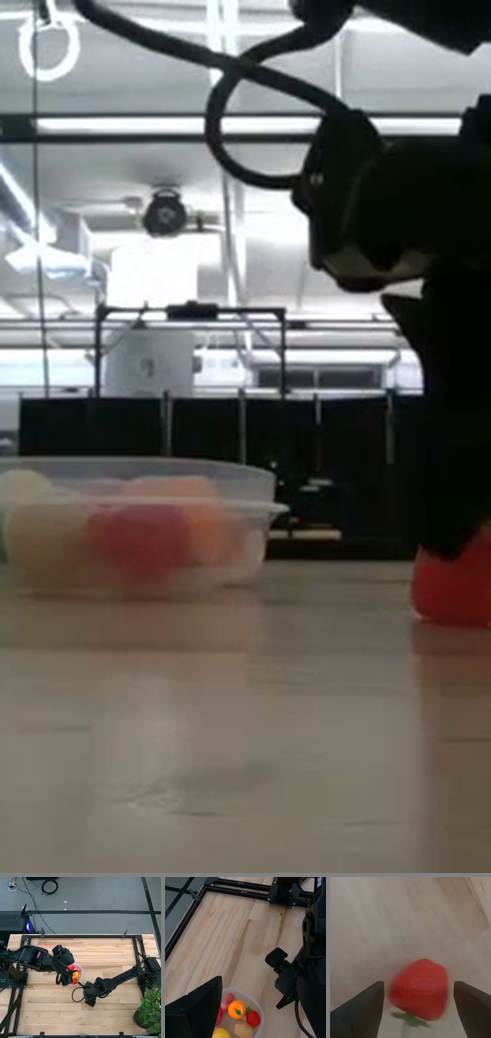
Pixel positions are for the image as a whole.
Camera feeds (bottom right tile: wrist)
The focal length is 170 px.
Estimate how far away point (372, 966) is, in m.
0.135
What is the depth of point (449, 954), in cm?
13.3
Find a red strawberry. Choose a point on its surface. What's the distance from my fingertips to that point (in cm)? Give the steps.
Where the fingertips would meet: pixel (421, 986), depth ≈ 10.9 cm
Red strawberry: pixel (418, 989), depth ≈ 10.7 cm
Ahead = object depth − fingertip depth = 10.7 − 10.9 = -0.2 cm
Right of the fingertips ≈ -0.2 cm
Down from the fingertips ≈ 0.2 cm
Total distance = √(ahead² + right² + down²) = √((-0.2)² + (-0.2)² + 0.2²) = 0.3 cm
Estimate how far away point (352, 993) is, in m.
0.136
